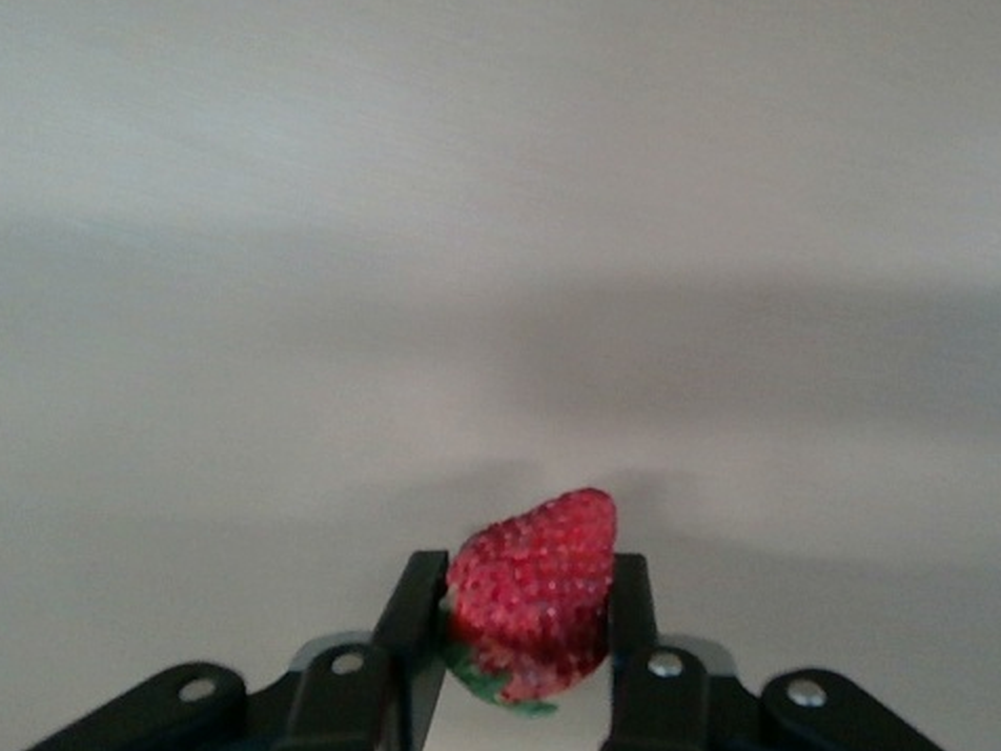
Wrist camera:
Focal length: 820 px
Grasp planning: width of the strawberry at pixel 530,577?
About 2.6 centimetres across.

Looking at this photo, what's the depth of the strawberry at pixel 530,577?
I'd estimate 13.0 centimetres.

